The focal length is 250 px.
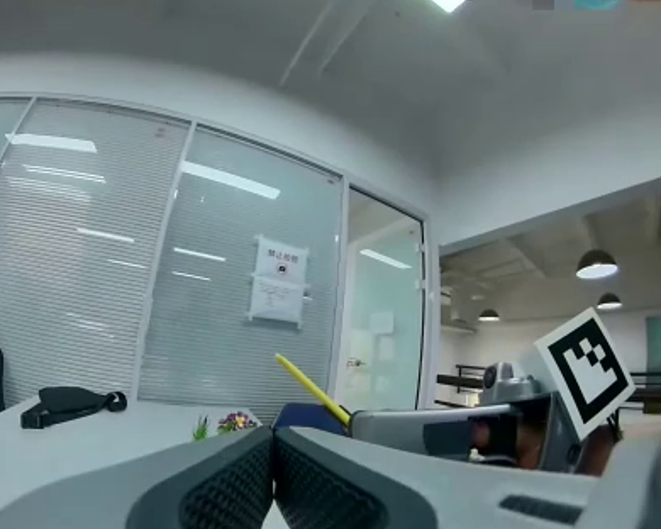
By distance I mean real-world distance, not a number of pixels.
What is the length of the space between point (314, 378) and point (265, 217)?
38.99 inches

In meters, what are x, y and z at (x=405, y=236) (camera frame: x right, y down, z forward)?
(0.634, -0.239, 2.214)

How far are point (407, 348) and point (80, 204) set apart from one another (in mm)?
2325

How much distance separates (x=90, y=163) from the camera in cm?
96.1

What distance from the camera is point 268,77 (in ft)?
5.775

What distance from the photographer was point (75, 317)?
0.777 metres

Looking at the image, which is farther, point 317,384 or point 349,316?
point 349,316

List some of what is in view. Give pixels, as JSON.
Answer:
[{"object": "knife", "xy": [311, 387]}]

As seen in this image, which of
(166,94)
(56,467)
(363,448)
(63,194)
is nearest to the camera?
(363,448)

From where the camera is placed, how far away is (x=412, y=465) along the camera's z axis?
0.218 feet

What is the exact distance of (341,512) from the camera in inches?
2.26

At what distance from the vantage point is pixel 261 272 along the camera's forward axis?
53.72 inches

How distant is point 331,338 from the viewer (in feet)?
4.999

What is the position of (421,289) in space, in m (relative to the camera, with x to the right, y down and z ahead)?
(0.764, 0.193, 2.174)

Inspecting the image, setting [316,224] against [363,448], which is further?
[316,224]

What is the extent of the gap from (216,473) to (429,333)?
221.4 cm

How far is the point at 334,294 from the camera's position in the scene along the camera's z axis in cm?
160.7

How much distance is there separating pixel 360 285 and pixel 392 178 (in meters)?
1.007
